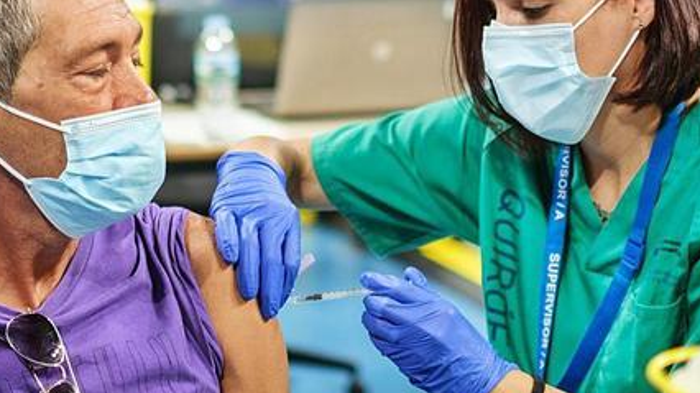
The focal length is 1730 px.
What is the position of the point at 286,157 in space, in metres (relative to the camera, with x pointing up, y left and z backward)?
(0.05, 0.08, -2.26)

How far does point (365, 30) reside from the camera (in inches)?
148

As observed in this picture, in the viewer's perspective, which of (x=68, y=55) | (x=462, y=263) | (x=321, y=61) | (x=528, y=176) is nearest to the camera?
(x=68, y=55)

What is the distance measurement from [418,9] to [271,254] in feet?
6.86

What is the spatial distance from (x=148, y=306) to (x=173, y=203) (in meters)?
2.00

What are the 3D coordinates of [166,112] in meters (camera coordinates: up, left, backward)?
(0.19, 0.41, -3.83)

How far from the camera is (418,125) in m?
2.17

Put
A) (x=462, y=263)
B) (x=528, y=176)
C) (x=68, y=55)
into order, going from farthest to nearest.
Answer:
(x=462, y=263), (x=528, y=176), (x=68, y=55)

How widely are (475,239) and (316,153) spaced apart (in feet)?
0.82

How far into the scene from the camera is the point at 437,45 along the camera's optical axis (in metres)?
3.85

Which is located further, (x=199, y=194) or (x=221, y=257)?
(x=199, y=194)

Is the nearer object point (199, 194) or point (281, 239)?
point (281, 239)

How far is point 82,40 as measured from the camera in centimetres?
165

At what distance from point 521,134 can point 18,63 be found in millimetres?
615

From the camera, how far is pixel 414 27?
3.80 m

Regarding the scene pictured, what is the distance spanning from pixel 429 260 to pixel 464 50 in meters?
1.49

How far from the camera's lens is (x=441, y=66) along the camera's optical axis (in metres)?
3.84

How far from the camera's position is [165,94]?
3900 millimetres

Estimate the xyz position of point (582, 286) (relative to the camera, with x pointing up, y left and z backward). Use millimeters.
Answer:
(-97, -249, -1864)

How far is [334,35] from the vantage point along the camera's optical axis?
3751mm

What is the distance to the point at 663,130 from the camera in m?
1.82

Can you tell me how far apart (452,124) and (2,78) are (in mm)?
662

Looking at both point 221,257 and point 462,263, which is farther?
point 462,263
